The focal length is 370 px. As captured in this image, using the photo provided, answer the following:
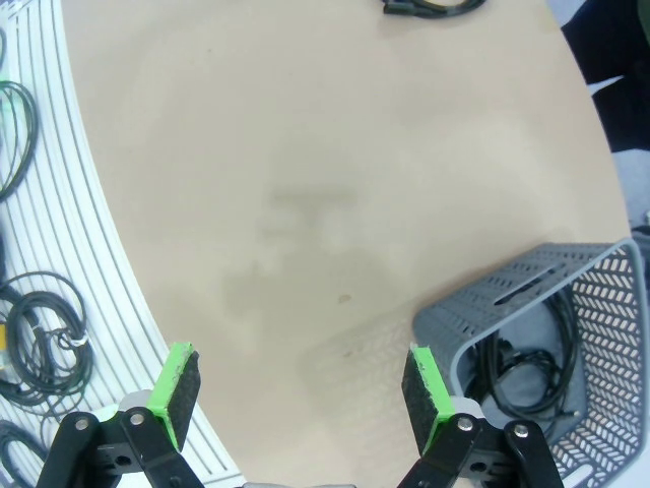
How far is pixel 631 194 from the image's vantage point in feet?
4.276

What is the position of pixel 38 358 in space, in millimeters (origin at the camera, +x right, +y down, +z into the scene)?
(-487, 180, 473)

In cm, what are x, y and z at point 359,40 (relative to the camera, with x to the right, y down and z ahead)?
(3.5, -22.2, 34.2)

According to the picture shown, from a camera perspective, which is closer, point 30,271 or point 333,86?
point 333,86

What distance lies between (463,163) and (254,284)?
0.814ft

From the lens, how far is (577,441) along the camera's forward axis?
14.77 inches

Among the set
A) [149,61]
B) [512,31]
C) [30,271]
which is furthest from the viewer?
[30,271]

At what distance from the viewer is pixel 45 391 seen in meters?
0.463

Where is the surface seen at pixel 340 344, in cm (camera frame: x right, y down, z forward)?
(1.6, 9.3, 36.8)

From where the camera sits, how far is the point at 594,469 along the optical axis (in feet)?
1.035

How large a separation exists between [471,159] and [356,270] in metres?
0.170

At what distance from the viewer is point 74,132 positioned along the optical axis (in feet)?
1.523

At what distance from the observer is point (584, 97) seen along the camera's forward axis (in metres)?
0.367

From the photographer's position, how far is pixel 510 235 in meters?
0.373

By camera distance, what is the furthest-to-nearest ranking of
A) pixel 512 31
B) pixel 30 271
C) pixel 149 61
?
pixel 30 271 > pixel 512 31 > pixel 149 61

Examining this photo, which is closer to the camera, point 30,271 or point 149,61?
point 149,61

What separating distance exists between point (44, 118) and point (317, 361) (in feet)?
1.869

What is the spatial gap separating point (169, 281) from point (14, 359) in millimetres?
413

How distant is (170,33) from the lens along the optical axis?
32.5cm

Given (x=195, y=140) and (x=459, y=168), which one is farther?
(x=459, y=168)

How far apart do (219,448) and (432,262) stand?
0.438 meters

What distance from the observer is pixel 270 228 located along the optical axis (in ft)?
1.157

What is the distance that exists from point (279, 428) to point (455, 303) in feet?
0.750
